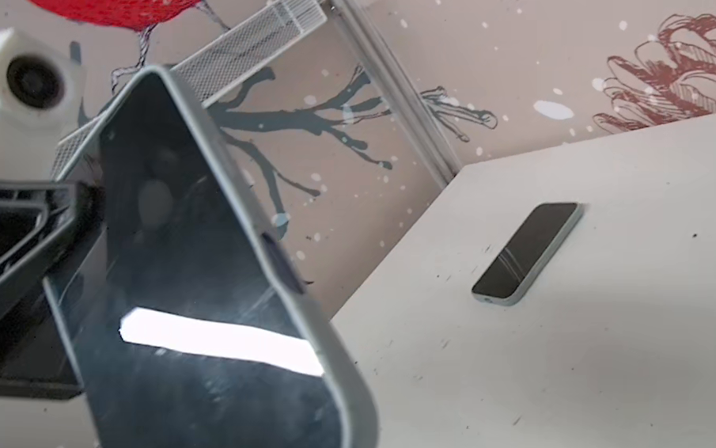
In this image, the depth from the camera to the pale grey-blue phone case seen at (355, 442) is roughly 11.5cm.
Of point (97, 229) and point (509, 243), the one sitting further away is point (509, 243).
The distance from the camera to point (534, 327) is 48.3cm.
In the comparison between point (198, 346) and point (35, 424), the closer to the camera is point (198, 346).
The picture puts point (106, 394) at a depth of 17.1cm.
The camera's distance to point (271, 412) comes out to 13.0cm.
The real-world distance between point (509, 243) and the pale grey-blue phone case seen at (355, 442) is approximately 53.0cm.
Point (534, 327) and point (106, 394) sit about 39.5cm from each other.
